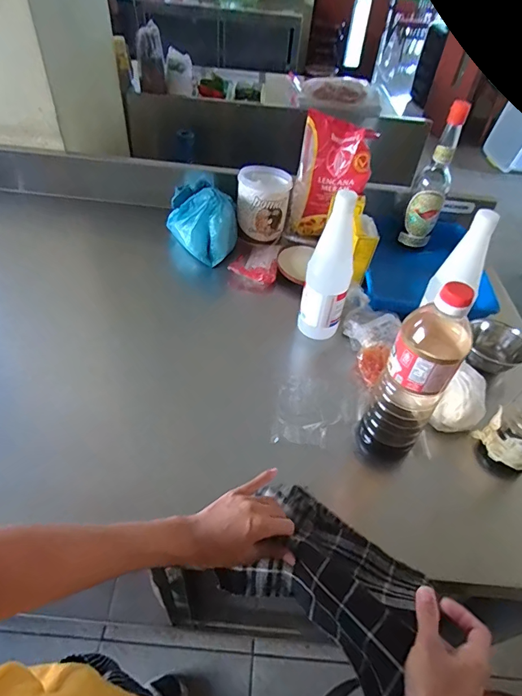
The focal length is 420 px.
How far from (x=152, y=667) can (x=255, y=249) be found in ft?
3.389

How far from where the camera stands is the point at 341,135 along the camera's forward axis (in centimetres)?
88.1

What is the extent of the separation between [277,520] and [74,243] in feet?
2.455

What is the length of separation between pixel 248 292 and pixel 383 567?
1.805 feet

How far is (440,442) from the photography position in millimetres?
628

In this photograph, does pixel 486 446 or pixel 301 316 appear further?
pixel 301 316

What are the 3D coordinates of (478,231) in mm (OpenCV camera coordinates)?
(298, -159, 572)

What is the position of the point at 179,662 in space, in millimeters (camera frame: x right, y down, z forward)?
(-203, 784, 1041)

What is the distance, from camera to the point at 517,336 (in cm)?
69.3

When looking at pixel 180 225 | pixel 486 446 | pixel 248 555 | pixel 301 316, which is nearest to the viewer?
pixel 248 555

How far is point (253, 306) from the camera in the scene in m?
0.841

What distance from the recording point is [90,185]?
1220 millimetres

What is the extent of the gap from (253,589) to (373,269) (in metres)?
0.755

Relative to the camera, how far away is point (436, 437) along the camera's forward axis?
2.059 ft

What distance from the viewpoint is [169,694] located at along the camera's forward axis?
0.975 m

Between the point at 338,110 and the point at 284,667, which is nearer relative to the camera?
the point at 284,667

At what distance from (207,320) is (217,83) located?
0.980 meters

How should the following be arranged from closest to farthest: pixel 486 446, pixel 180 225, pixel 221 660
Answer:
pixel 486 446
pixel 180 225
pixel 221 660

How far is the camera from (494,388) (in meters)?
0.732

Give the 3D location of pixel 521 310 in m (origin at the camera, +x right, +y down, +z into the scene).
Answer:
(1.399, -0.202, 2.241)

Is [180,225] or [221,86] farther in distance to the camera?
[221,86]

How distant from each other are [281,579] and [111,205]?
0.827 meters

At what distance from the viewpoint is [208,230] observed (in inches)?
32.47
